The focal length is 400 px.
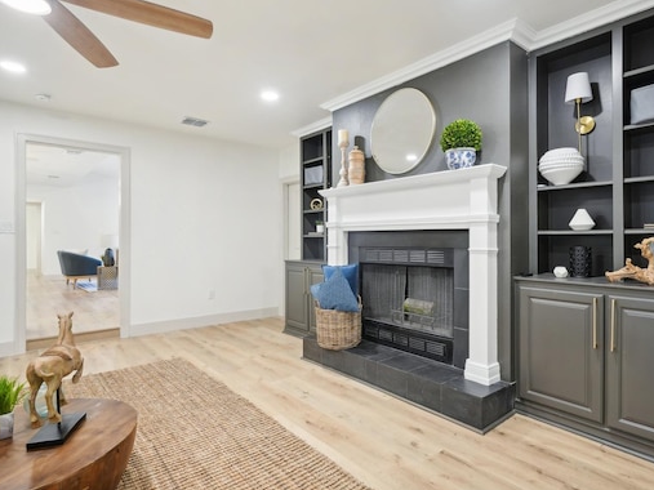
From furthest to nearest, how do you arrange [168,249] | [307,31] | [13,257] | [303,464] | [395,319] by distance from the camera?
[168,249] > [13,257] > [395,319] > [307,31] > [303,464]

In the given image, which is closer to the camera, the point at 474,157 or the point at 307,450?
the point at 307,450

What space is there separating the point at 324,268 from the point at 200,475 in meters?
1.96

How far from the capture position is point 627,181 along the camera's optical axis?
7.47ft

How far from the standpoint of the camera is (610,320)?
2.16m

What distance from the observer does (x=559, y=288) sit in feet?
7.83

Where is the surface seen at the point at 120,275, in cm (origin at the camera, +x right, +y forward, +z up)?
(-247, 493, -36)

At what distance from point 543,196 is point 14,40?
155 inches

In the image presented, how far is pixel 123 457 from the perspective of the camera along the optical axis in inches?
69.2

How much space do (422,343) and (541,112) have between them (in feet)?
6.38

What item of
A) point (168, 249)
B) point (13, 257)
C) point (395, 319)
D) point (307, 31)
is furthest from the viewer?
point (168, 249)

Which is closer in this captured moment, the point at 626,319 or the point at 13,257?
the point at 626,319

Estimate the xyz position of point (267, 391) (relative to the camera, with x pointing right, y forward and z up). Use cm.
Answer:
(-45, 312, -112)

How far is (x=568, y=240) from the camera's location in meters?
2.75

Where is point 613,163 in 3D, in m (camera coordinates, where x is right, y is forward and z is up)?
(1.79, 2.35, 0.51)

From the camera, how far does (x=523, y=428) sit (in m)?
2.41

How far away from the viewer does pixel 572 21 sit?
2.41 m

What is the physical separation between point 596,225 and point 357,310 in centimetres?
190

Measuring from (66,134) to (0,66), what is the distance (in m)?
1.31

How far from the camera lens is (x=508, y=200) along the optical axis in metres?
2.59

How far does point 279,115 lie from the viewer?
4509 mm

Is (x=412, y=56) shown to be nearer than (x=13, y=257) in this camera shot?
Yes

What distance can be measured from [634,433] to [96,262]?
1042cm
